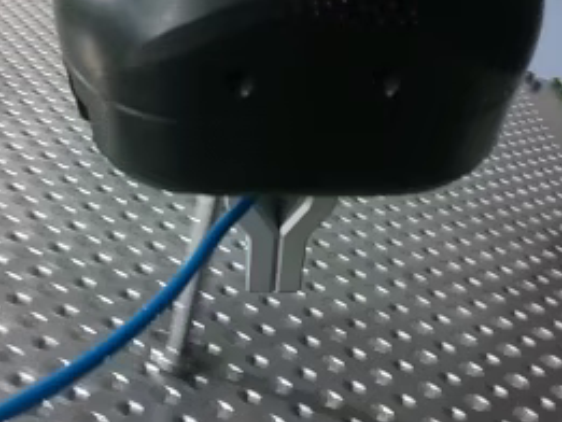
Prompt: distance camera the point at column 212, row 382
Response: 24.2 cm.

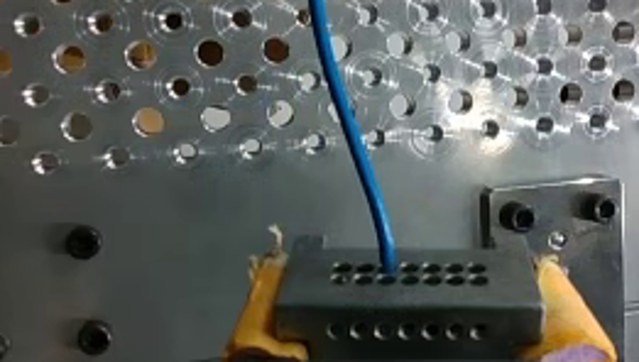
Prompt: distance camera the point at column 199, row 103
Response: 23.3 cm.

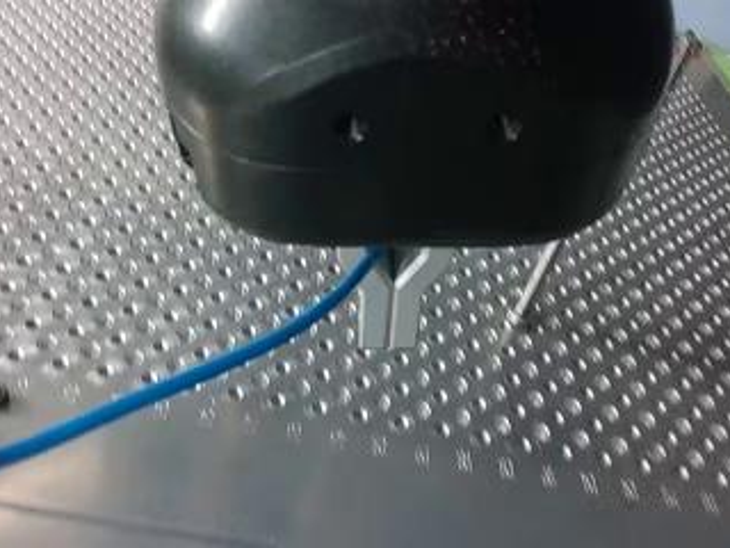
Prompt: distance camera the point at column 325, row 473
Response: 29.8 cm.

